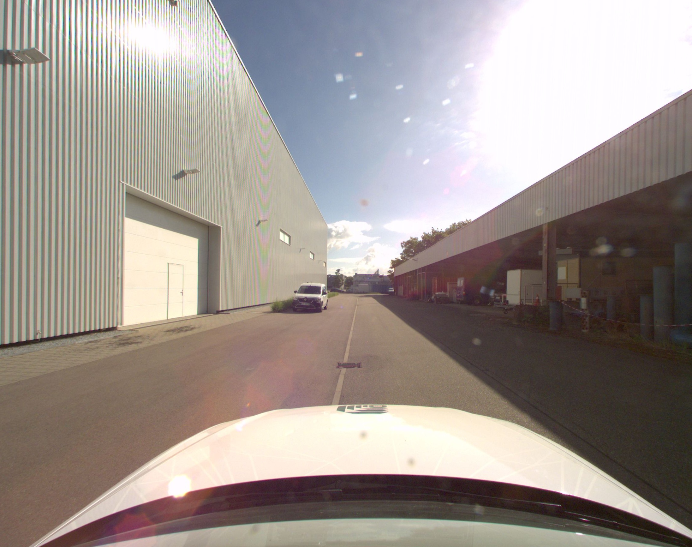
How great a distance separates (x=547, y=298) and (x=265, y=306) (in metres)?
17.1

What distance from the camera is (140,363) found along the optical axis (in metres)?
5.86

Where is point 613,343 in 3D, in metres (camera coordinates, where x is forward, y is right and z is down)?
(7.35, 6.73, 1.73)

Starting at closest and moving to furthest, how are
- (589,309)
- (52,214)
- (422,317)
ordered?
(52,214) < (589,309) < (422,317)

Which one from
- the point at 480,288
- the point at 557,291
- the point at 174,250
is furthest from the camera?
the point at 480,288

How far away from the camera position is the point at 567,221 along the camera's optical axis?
17108mm

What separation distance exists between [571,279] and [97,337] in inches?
669

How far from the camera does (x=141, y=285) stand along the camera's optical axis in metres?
11.2

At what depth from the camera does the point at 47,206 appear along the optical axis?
735 centimetres

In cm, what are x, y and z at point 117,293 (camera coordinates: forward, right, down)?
(931, -673, 61)

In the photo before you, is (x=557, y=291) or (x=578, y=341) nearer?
(x=578, y=341)

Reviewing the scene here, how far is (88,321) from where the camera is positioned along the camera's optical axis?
8.29 m

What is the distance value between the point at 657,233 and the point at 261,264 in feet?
82.5

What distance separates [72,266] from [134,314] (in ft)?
11.1

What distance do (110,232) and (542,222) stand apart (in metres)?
14.7

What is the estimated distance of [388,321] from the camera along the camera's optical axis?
1405 cm

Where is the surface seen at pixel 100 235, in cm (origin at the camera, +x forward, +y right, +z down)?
(875, -673, -100)

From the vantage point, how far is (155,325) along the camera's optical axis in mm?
11151

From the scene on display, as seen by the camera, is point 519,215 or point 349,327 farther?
point 519,215

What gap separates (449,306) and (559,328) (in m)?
13.2

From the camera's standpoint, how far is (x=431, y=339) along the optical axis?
8710 mm

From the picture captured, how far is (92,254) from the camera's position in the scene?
8.47 m

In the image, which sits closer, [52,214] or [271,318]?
[52,214]
